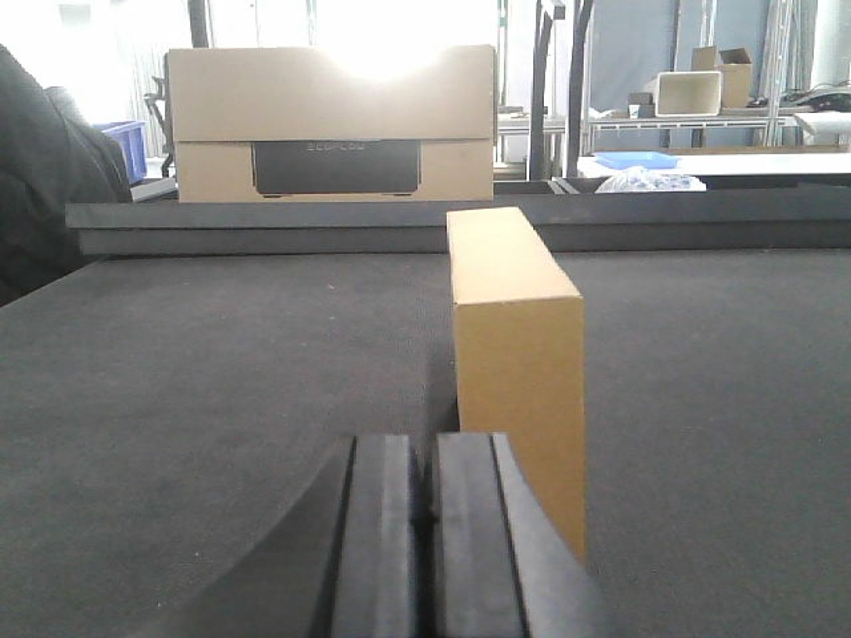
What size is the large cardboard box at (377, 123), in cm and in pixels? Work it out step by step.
Actual size ~ 47.9 cm
Opposite edges: (171, 126), (497, 122)
Size in the image = sqrt((497 - 171)**2 + (126 - 122)**2) = 326 px
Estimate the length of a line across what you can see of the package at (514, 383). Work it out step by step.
Actual size ~ 5.6 cm
Opposite edges: (458, 386), (584, 381)
Size in the image = sqrt((584 - 458)**2 + (386 - 381)**2) = 126 px
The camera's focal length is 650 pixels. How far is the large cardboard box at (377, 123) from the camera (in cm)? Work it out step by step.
Distance = focal length * actual size / size in the image = 650 * 47.9 / 326 = 95.5 cm
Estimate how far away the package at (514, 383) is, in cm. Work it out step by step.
Distance = focal length * actual size / size in the image = 650 * 5.6 / 126 = 28.9 cm
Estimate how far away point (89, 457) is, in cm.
44.6
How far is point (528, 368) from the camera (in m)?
0.289
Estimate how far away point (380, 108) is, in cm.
93.7
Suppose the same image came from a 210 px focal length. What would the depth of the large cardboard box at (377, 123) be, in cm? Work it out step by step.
Distance = focal length * actual size / size in the image = 210 * 47.9 / 326 = 30.9 cm
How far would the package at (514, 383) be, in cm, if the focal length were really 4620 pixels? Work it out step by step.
Distance = focal length * actual size / size in the image = 4620 * 5.6 / 126 = 205.3 cm
